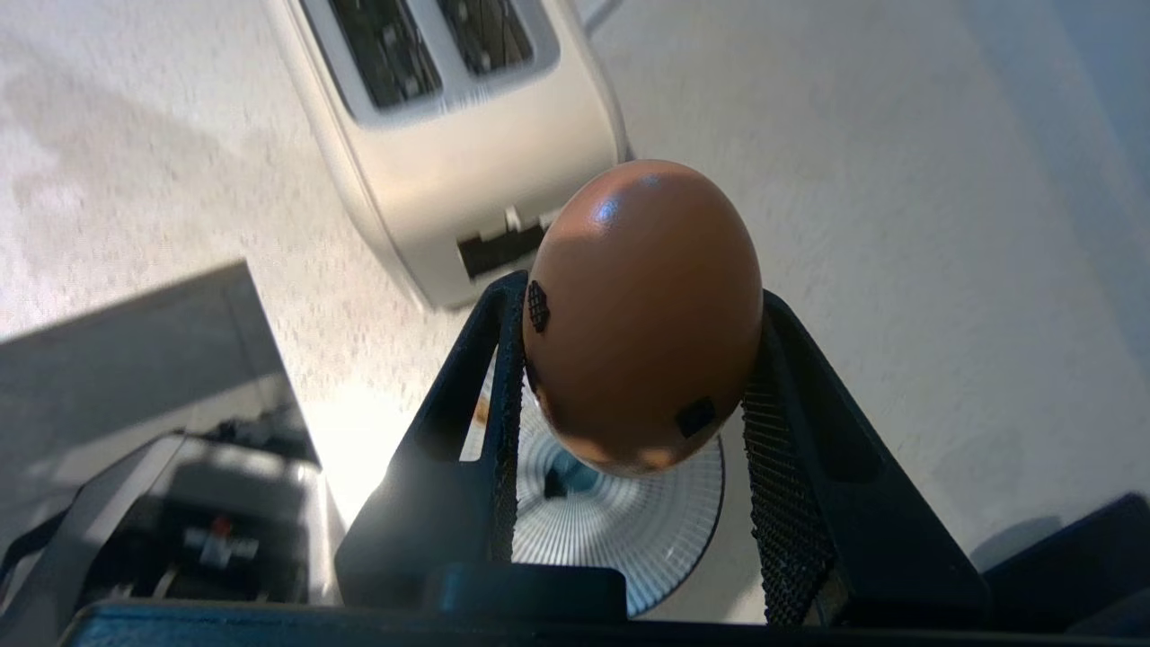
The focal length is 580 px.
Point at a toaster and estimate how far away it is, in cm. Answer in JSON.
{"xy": [449, 118], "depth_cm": 23.7}
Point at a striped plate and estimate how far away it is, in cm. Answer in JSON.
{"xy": [612, 522], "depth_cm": 37.8}
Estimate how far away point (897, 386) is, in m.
0.432
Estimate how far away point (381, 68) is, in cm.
23.9
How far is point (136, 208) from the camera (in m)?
0.370
